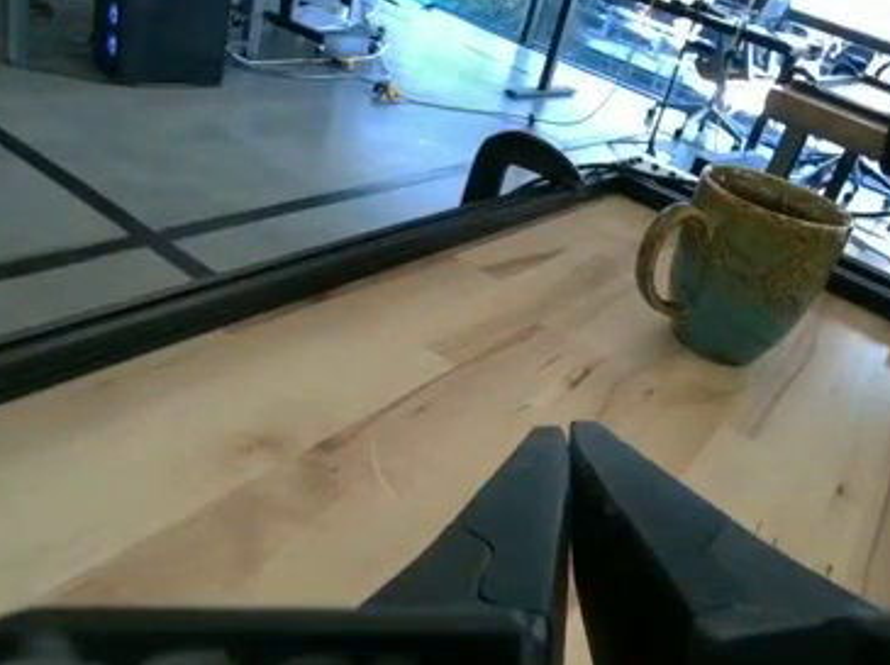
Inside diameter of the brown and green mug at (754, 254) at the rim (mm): 90
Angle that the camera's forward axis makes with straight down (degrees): 59
